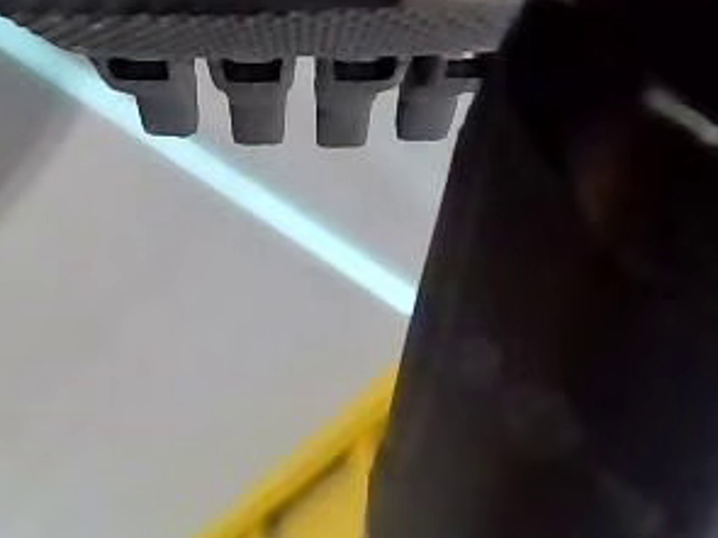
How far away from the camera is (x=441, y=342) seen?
0.059 meters

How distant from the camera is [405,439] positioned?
6.3 cm

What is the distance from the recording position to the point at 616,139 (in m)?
0.046

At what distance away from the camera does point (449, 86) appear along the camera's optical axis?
108mm

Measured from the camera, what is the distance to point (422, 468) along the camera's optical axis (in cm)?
6.1

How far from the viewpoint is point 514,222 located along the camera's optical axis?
0.053 m

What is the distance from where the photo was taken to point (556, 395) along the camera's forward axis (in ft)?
0.170

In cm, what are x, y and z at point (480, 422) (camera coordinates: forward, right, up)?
(5.6, 0.9, -1.1)

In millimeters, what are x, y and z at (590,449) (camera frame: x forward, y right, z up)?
(51, 15, -12)

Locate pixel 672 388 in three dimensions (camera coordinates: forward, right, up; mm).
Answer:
(48, 19, -7)

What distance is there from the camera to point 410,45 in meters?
0.082

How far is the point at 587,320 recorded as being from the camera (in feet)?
0.162
